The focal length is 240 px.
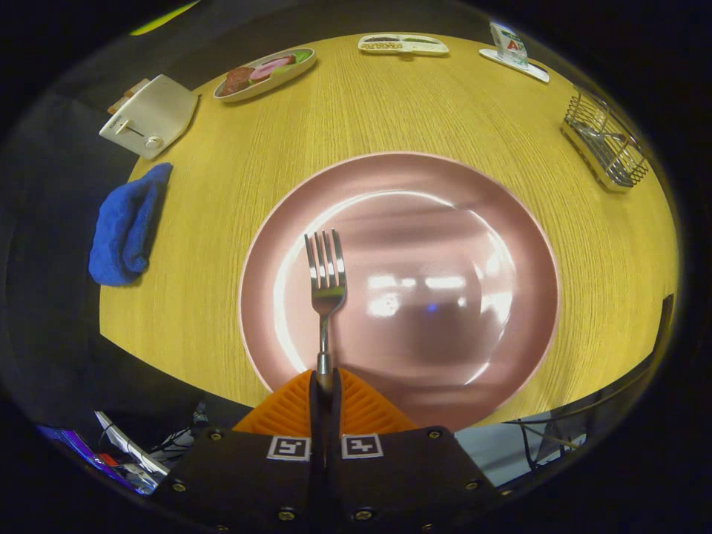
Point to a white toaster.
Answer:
(150,116)

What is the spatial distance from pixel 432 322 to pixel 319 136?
0.215 metres

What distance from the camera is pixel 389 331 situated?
0.150m

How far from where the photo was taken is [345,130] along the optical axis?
197 mm

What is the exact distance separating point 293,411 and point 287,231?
5.40 inches

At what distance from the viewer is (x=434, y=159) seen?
5.85 inches

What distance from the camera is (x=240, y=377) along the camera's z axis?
16.9 cm

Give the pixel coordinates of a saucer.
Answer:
[531, 70]

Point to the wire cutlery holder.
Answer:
[605, 141]

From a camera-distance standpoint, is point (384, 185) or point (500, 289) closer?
point (500, 289)

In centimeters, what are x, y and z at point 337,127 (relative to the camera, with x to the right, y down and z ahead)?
(-1.4, -16.2, 20.1)

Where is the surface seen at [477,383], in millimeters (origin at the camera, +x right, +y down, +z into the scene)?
(84, 86, 126)

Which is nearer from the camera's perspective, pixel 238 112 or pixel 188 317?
pixel 188 317

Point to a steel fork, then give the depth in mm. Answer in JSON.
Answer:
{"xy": [326, 278], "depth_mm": 162}

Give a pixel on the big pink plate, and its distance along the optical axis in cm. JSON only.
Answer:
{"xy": [514, 245], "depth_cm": 13.3}

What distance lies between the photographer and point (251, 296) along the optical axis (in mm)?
158

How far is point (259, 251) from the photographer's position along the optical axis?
162 millimetres

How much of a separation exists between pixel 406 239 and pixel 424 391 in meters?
0.119

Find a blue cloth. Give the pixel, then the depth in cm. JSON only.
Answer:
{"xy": [127, 226], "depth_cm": 19.1}

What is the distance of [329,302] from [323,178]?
0.101 metres

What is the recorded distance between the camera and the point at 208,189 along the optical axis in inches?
8.86

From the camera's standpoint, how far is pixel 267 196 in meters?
0.202
